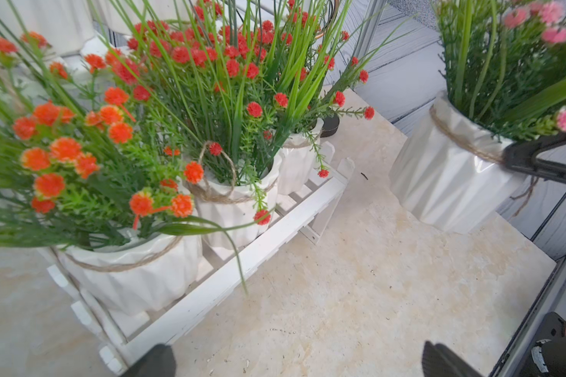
Up/down to aim the jaws at the pink plant at pixel (556, 35) (camera frame): up
TCP advance needed to reach the pink plant at pixel (556, 35): 115 mm
the pink plant at pixel (556, 35) left/right from fingers: right 156 mm
